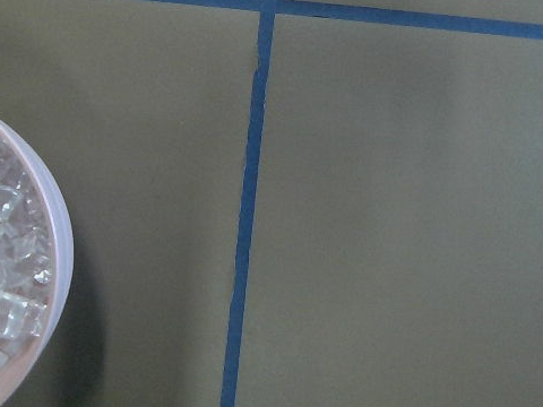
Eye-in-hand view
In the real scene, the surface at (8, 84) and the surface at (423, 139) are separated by 290 millimeters, point to point.
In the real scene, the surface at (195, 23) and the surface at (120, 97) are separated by 73 millimeters, point to point.
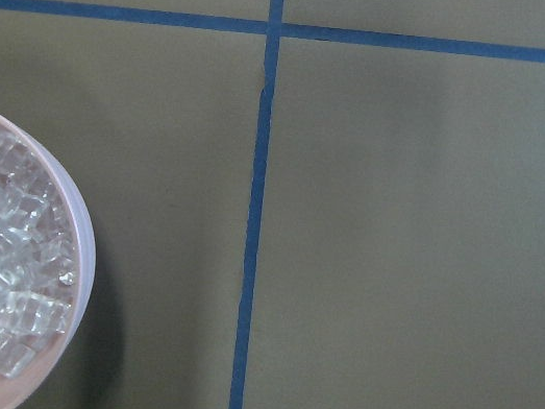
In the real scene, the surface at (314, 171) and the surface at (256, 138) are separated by 50 millimeters, point to point.
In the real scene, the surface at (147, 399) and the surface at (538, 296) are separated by 307 millimeters, point to point.
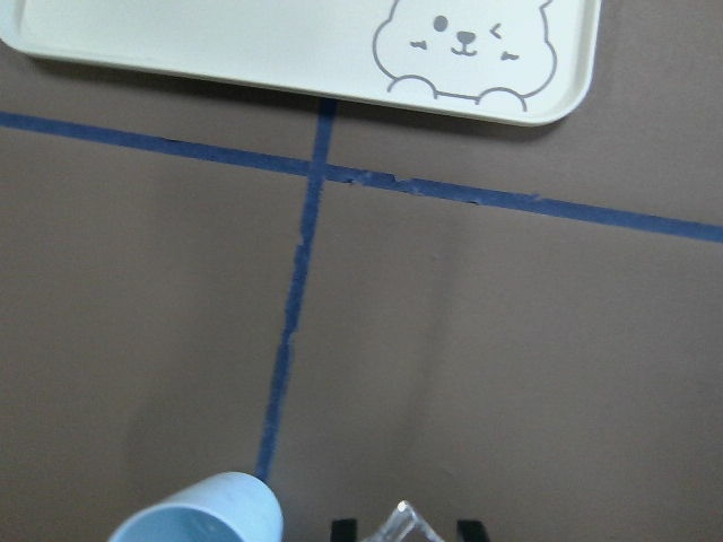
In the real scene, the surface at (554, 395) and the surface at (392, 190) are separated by 153 millimeters, point to point.
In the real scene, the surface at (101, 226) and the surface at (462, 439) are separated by 253 millimeters, point to point.
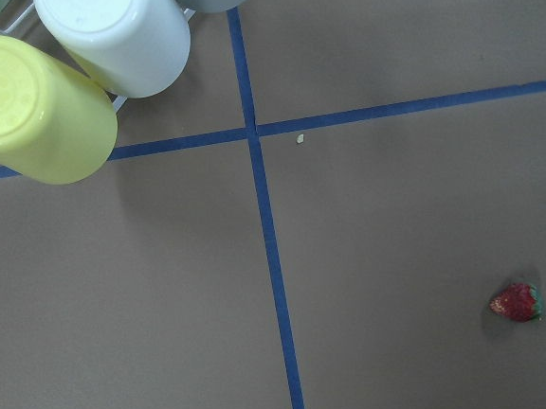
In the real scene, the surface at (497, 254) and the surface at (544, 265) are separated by 43 millimeters, point to point.
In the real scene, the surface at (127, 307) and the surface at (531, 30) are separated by 417 millimeters, point to point.
